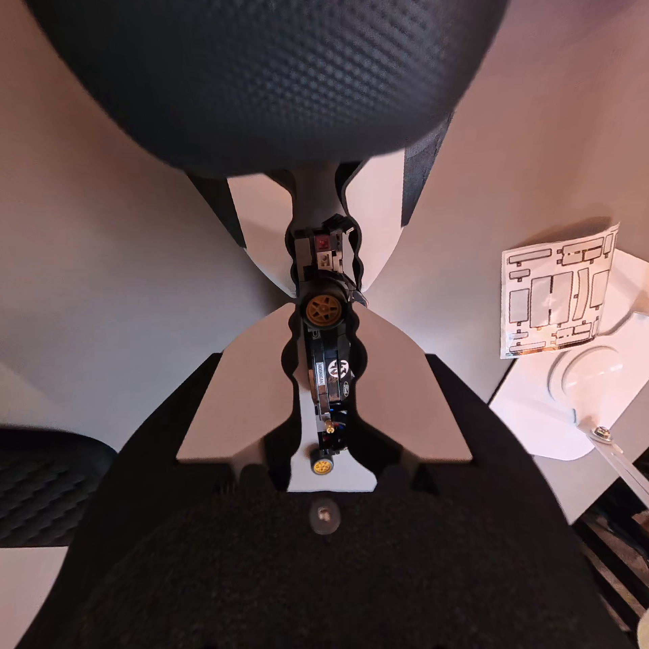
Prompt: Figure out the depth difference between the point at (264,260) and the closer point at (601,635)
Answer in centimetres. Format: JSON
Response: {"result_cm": 11.0}

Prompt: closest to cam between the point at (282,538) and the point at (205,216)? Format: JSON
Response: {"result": "point at (282,538)"}

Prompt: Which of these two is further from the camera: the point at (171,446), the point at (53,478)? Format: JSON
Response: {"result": "point at (53,478)"}

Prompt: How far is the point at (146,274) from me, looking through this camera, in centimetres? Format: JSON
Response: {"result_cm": 20.6}

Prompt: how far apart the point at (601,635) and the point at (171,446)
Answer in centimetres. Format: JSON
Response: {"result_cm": 8.3}

